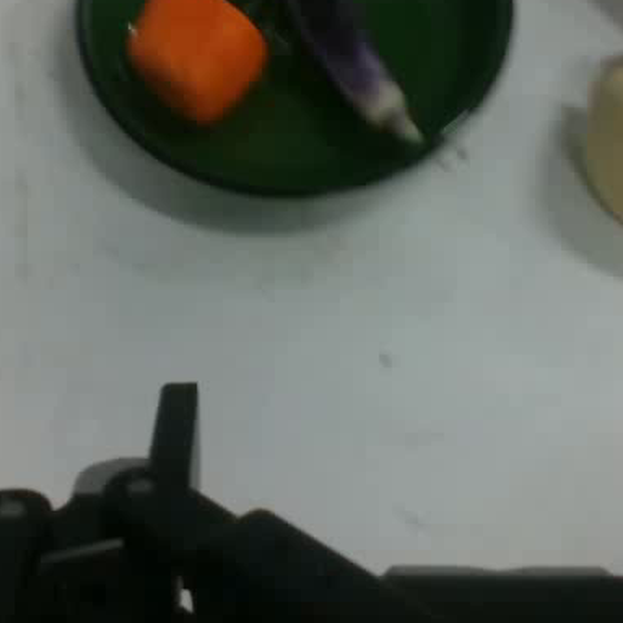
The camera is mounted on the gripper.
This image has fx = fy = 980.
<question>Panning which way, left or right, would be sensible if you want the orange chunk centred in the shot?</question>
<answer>left</answer>
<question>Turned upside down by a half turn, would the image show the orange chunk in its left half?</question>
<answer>no</answer>
